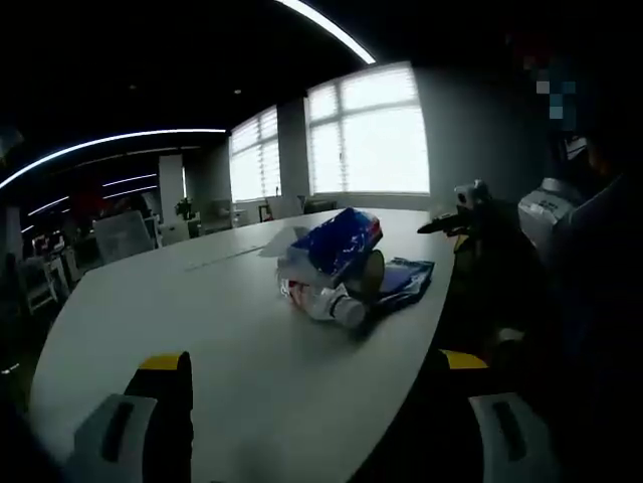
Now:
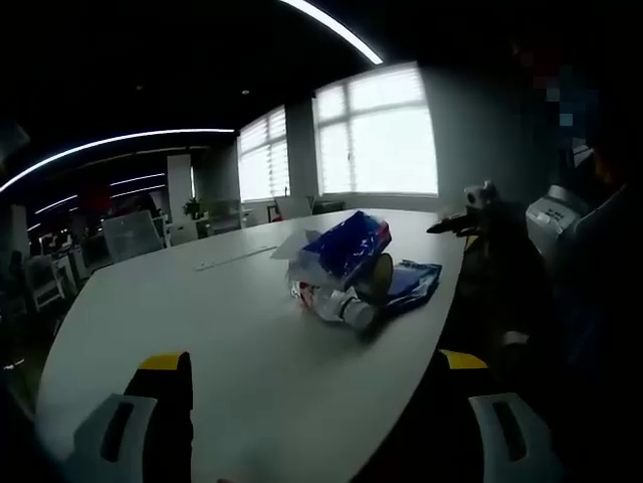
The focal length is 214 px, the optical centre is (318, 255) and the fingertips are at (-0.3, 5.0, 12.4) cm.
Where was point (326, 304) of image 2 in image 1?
[315, 302]
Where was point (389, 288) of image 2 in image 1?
[380, 285]
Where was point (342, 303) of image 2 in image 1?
[332, 301]
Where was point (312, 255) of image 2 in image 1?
[301, 251]
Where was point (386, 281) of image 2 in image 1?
[377, 278]
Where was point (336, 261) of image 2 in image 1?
[326, 258]
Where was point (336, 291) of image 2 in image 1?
[325, 288]
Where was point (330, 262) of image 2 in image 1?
[319, 258]
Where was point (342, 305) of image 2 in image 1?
[332, 303]
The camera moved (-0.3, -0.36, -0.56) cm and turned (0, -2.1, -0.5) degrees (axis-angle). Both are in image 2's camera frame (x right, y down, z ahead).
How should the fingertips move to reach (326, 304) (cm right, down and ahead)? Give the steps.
Same point in image 1: (315, 302)
Lens distortion: small
With the camera's turn undone = (315, 302) rotated by (0, 2.1, 0.5) degrees = (322, 302)
Parallax in x = 322 - 326 = -4 px, too small to triangulate
Depth ≈ 27.6 cm
Right of the camera = (x - centre x) × depth / focal length = (326 - 318) × 27.6 / 214 = 1.0 cm
Down from the camera = (y - centre y) × depth / focal length = (304 - 255) × 27.6 / 214 = 6.3 cm
Offset = (right, down, depth) - fingertips = (1.0, 6.3, 27.6) - (-0.3, 5.0, 12.4) = (1.3, 1.3, 15.2) cm
Between the fingers? no
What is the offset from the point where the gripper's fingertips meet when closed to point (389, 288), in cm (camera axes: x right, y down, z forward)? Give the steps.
Same point in image 1: (380, 285)
Lens distortion: small
With the camera's turn undone = (380, 285) rotated by (0, 2.1, 0.5) degrees = (388, 286)
Parallax in y = 286 - 288 = -2 px, too small to triangulate
Depth ≈ 32.9 cm
Right of the camera ≈ 11.5 cm
Down from the camera ≈ 5.2 cm
Offset = (right, down, depth) - fingertips = (11.5, 5.2, 32.9) - (-0.3, 5.0, 12.4) = (11.8, 0.2, 20.5) cm
Between the fingers? no
